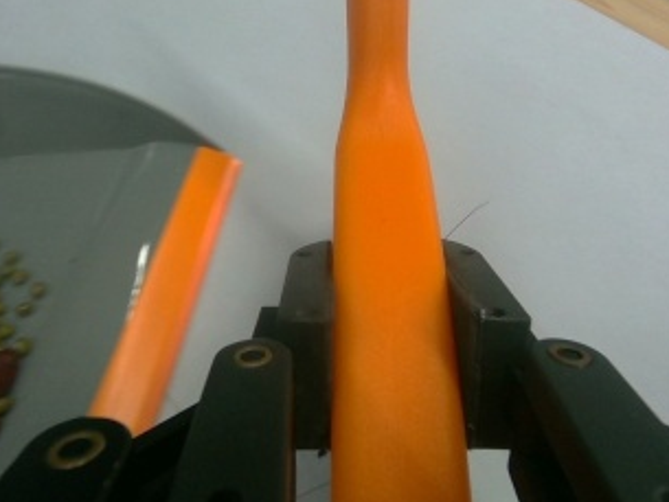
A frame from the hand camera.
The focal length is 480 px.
- The spot at <389, 362> is less than 1 inch from camera, true? Return a boolean.
- false
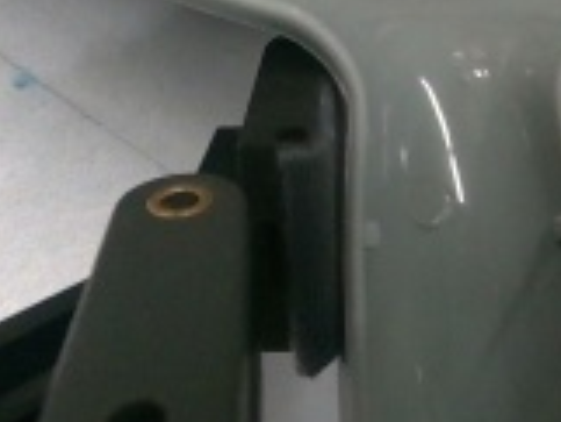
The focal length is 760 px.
- The spot at <444, 305> is less than 1.4 inches from camera, true? Return a boolean.
- false
